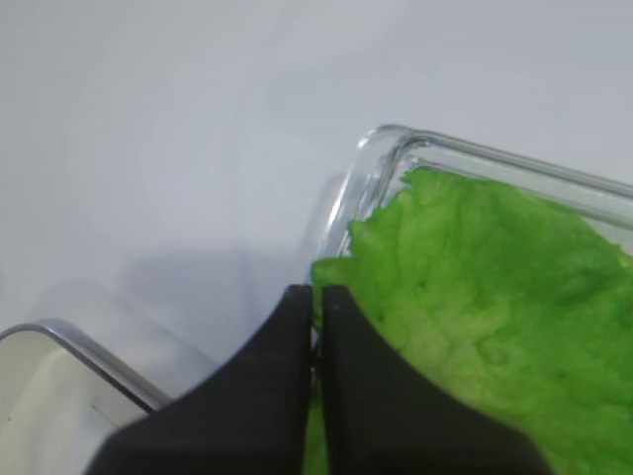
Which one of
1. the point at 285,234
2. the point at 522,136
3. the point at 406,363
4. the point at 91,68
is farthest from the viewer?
the point at 91,68

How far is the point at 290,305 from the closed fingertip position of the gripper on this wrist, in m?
0.020

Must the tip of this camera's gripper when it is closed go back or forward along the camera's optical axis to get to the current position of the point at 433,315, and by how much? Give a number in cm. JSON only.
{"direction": "forward", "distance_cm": 2.8}

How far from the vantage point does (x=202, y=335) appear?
0.724 ft

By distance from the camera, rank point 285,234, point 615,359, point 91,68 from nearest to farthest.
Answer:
point 615,359
point 285,234
point 91,68

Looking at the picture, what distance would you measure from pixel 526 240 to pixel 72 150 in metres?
0.234

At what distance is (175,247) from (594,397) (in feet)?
0.591

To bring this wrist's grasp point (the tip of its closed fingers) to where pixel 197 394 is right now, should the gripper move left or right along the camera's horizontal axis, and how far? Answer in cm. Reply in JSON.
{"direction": "left", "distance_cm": 1.7}

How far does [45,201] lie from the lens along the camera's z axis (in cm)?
26.3

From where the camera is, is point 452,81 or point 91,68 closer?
point 452,81

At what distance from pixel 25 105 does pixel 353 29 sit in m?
0.195

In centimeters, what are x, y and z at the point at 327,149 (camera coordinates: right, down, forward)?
(0.4, -3.3, 22.1)

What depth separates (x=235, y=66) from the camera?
0.245 m

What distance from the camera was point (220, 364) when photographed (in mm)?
216

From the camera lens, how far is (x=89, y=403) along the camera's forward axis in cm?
22.8

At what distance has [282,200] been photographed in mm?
223

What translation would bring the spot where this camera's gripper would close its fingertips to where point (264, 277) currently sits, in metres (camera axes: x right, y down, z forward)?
(-0.024, 0.000, 0.095)

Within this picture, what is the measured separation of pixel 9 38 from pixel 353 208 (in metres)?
0.247

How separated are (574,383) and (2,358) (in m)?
0.238

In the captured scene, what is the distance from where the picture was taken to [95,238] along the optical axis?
0.249 meters

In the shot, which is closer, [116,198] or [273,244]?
[273,244]

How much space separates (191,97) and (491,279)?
17.5 centimetres

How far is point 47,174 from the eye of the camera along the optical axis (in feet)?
0.875

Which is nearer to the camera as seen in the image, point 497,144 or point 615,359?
point 615,359

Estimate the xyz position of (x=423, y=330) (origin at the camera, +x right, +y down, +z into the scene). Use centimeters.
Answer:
(3.2, 3.3, 14.9)

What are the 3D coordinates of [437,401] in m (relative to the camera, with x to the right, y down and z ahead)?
(0.016, 0.025, 0.068)

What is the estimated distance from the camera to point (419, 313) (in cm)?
15.0
